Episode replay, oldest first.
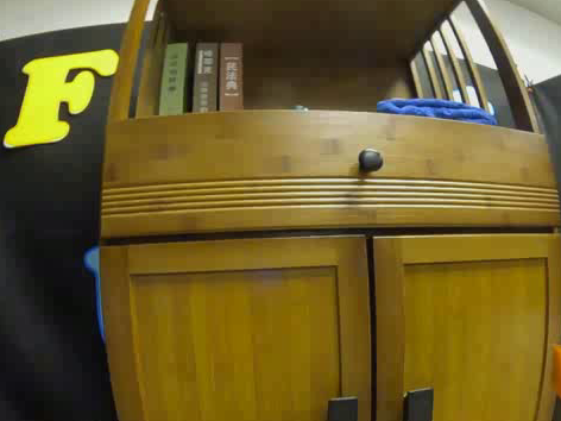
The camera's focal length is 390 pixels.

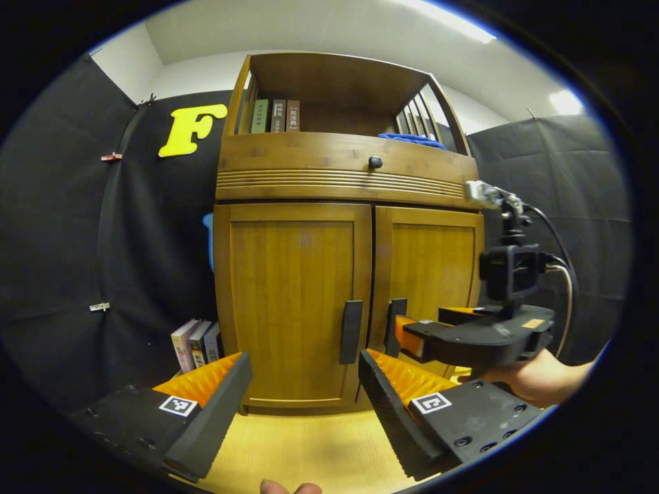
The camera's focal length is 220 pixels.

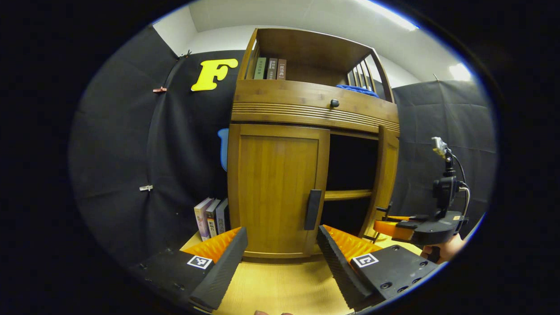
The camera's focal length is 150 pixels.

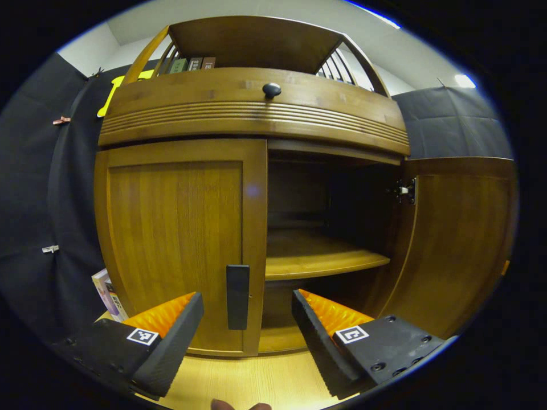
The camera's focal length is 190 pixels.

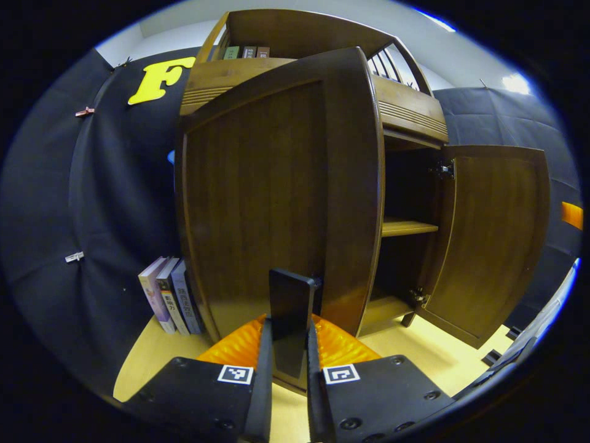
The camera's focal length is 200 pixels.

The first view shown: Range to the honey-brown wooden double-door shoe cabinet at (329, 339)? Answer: 37.8 cm
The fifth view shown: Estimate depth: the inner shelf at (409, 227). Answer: 38.7 cm
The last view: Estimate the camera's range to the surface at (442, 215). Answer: 37.4 cm
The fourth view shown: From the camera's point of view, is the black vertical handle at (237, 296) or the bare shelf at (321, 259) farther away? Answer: the bare shelf
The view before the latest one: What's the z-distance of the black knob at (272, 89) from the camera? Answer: 21.8 cm
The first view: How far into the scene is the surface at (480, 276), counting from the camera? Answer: 40.4 cm
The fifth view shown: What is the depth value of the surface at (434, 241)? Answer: 40.6 cm
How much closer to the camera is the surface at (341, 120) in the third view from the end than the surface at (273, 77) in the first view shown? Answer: 47.7 cm
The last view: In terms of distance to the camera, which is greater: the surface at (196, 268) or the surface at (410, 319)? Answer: the surface at (410, 319)
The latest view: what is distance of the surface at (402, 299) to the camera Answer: 52.1 cm
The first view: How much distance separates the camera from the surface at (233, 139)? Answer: 41.6 cm
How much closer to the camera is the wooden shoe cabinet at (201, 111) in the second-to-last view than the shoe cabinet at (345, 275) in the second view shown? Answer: 17.4 cm
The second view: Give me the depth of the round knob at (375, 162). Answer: 37.2 cm
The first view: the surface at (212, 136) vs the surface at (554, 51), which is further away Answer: the surface at (554, 51)
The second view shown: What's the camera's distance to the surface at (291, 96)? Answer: 65.3 cm
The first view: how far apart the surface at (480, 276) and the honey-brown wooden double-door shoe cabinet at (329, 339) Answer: 20.2 cm
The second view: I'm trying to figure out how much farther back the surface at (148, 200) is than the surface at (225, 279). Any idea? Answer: 29.8 cm
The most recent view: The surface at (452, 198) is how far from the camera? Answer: 33.5 cm
